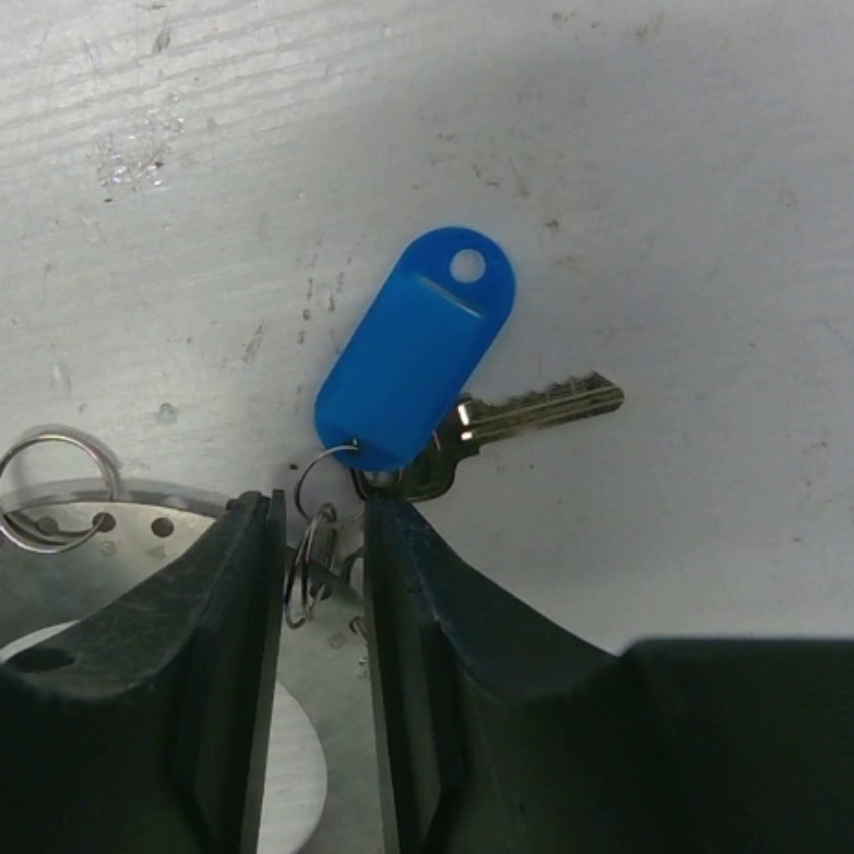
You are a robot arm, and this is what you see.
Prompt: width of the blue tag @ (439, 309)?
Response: 2.1cm

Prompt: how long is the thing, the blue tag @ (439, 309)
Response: 4.7cm

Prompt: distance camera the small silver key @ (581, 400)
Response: 14.9cm

